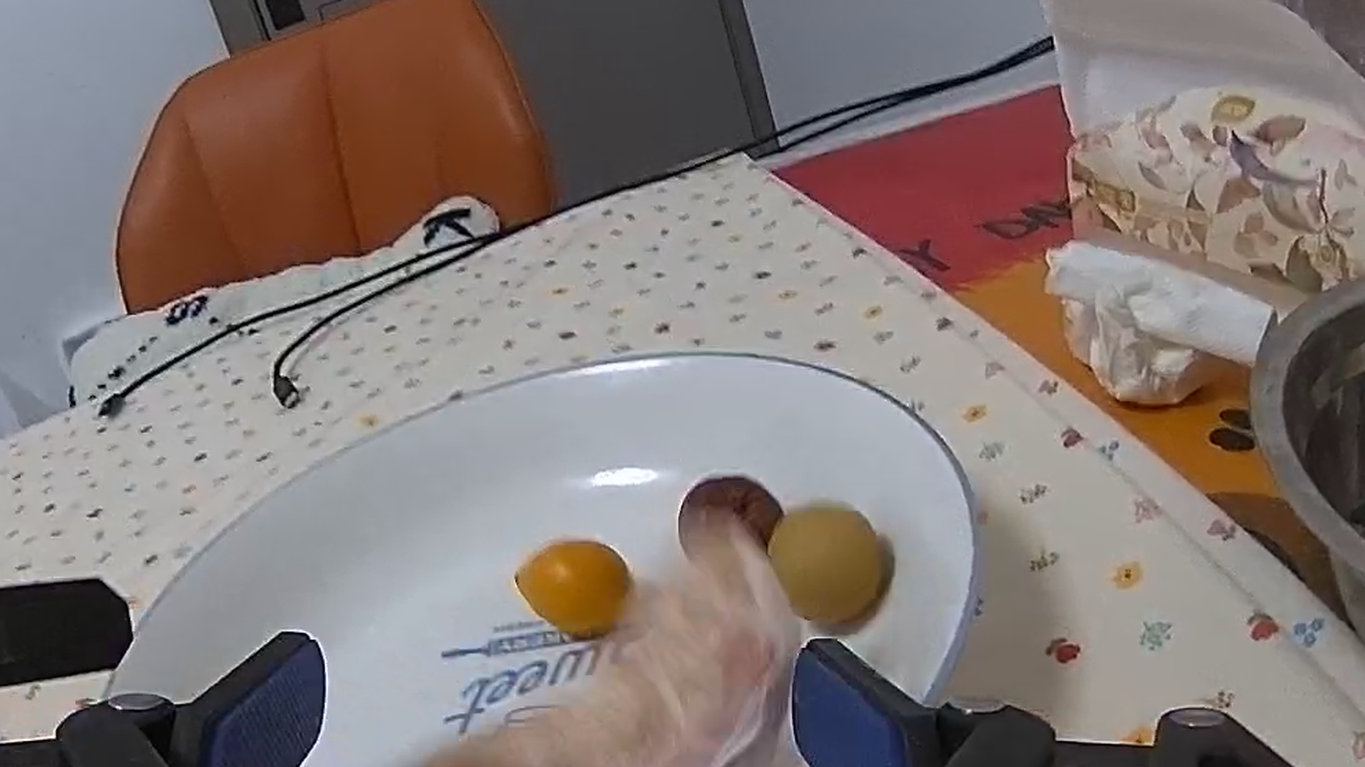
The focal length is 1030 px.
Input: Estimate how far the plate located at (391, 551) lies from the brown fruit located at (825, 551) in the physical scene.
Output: 13.5 centimeters
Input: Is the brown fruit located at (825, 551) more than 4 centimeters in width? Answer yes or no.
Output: No
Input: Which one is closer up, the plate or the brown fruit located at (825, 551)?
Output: The brown fruit
